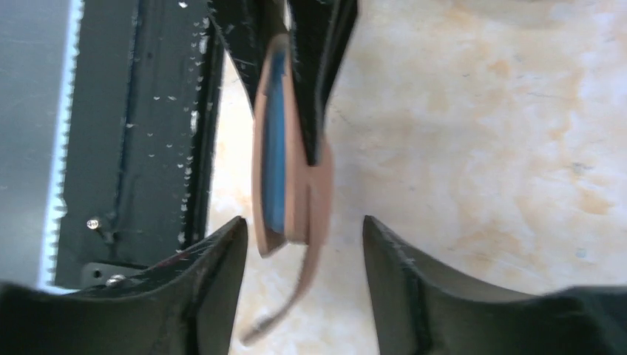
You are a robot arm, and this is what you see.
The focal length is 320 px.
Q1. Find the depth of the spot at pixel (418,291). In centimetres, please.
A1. 7.4 cm.

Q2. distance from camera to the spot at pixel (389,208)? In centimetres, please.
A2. 23.6 cm.

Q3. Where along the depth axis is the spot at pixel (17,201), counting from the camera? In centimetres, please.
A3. 27.9 cm.

